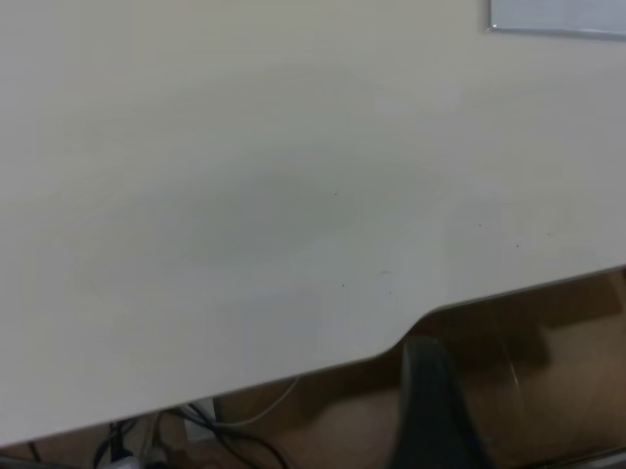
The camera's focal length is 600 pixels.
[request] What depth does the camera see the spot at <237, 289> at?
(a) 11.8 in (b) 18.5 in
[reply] (b)
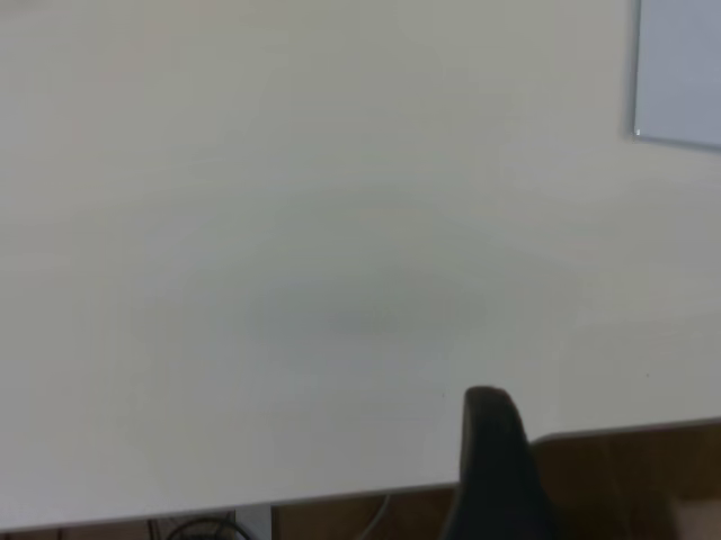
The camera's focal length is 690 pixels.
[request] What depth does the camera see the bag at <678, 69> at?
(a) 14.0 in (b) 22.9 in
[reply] (b)
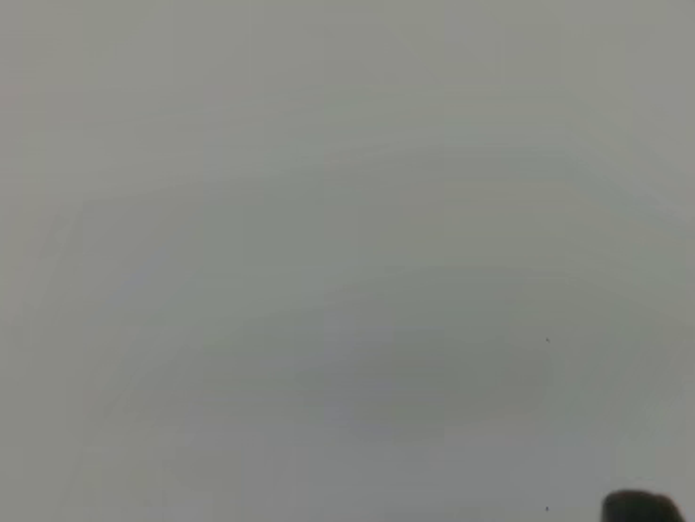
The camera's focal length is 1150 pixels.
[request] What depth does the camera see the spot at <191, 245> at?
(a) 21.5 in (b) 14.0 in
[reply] (a)
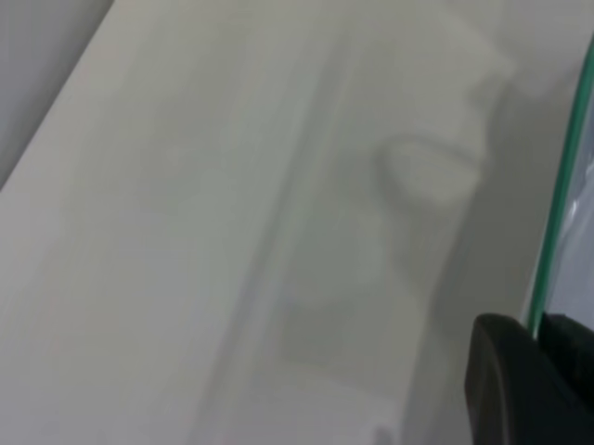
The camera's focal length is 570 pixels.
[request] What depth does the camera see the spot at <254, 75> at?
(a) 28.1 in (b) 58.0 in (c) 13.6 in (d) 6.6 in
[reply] (c)
